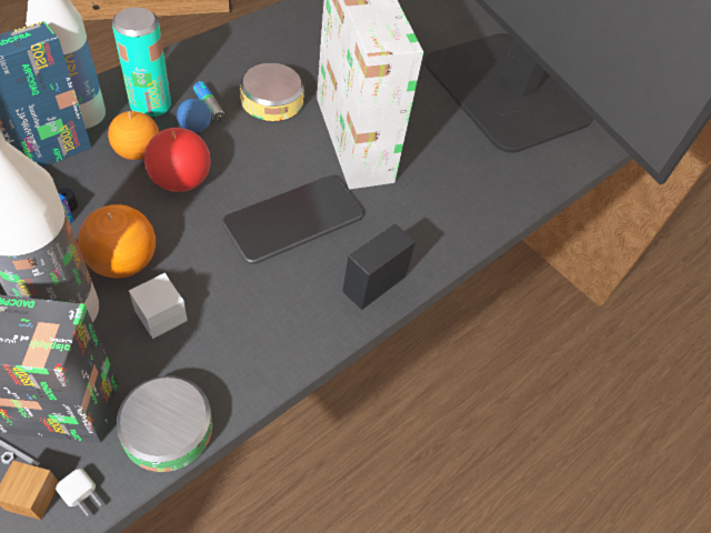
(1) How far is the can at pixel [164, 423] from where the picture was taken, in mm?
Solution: Roughly 627 millimeters
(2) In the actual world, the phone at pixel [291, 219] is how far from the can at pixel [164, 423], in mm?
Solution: Roughly 291 millimeters
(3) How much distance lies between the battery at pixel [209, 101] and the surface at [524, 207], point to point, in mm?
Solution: Roughly 435 millimeters
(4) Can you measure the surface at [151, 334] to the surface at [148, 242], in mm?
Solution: Roughly 98 millimeters
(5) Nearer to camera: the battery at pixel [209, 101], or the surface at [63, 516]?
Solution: The surface at [63, 516]
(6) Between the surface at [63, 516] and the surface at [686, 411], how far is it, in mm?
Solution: Roughly 1579 millimeters
